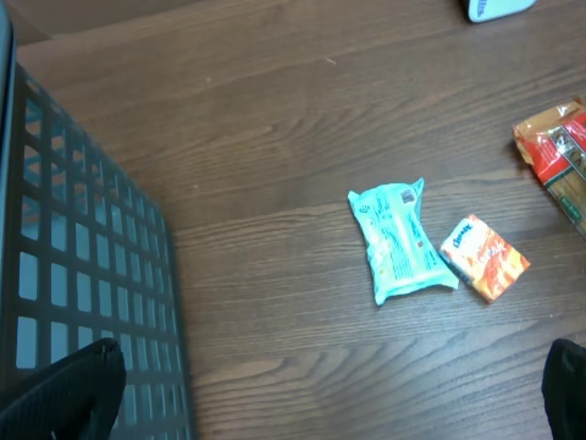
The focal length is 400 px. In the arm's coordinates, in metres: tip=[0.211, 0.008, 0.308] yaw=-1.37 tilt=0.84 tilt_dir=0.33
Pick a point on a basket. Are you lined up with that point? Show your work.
Basket: pixel (55, 276)
Where the gripper would land, going straight down: (371, 371)
Error right in the picture ≈ -0.178 m
Error up in the picture ≈ 0.049 m
Picture right, in the arm's axes = (cos(yaw), sin(yaw)) = (cos(-1.37), sin(-1.37)) = (0.199, -0.980)
Picture up, in the arm's axes = (-sin(yaw), cos(yaw)) = (0.980, 0.199)
Move = error right * picture right + error up * picture up = -0.178 * (0.199, -0.980) + 0.049 * (0.980, 0.199) = (0.013, 0.184) m
New position = tip + move = (0.211, 0.008) + (0.013, 0.184) = (0.224, 0.192) m
Distance to move = sqrt(0.013^2 + 0.184^2) = 0.184 m
Lined up (within 0.02 m)? 0.184 >= 0.02, so no
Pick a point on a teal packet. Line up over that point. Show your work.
Teal packet: pixel (408, 267)
Where the gripper would land, going straight down: (371, 371)
Error right in the picture ≈ 0.040 m
Error up in the picture ≈ 0.098 m
Picture right, in the arm's axes = (cos(yaw), sin(yaw)) = (cos(-1.37), sin(-1.37)) = (0.199, -0.980)
Picture up, in the arm's axes = (-sin(yaw), cos(yaw)) = (0.980, 0.199)
Move = error right * picture right + error up * picture up = 0.040 * (0.199, -0.980) + 0.098 * (0.980, 0.199) = (0.104, -0.020) m
New position = tip + move = (0.211, 0.008) + (0.104, -0.020) = (0.315, -0.012) m
Distance to move = sqrt(0.104^2 + (-0.020)^2) = 0.106 m
Already lined up (within 0.02 m)? 0.106 >= 0.02, so no
